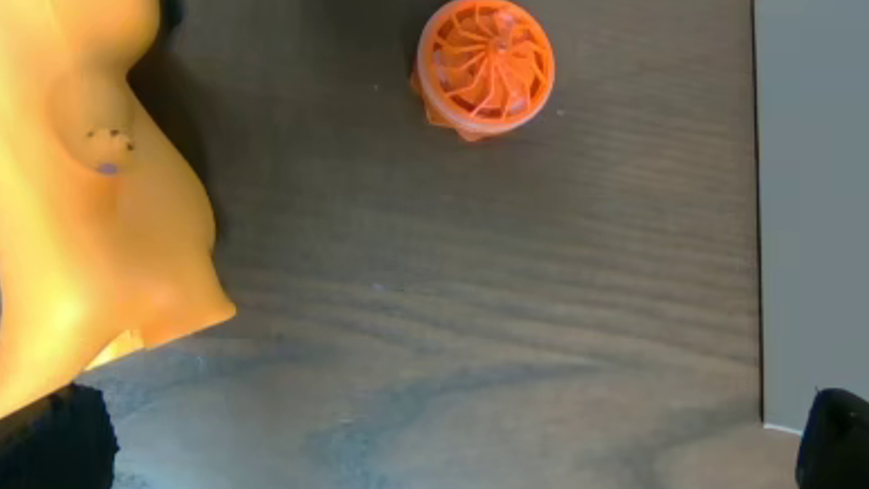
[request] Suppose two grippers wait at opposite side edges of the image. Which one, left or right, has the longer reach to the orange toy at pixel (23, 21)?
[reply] right
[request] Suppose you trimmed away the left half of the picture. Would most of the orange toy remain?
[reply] no
